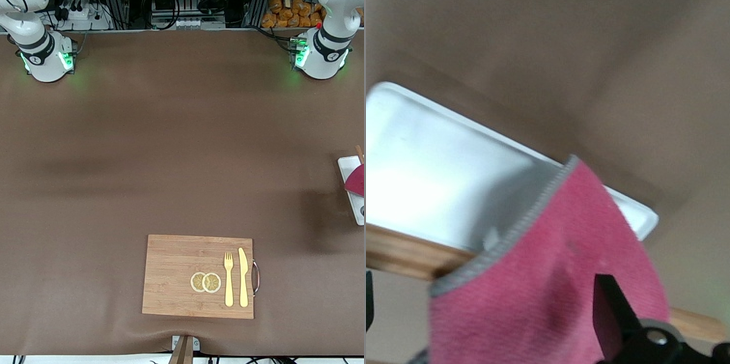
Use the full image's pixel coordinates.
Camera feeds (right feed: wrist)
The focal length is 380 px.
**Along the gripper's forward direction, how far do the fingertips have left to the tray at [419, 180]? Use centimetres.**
7.7 centimetres more.

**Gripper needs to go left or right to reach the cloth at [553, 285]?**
Right, I think.

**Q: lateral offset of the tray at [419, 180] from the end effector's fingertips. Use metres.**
About 0.046 metres to the left, I think.

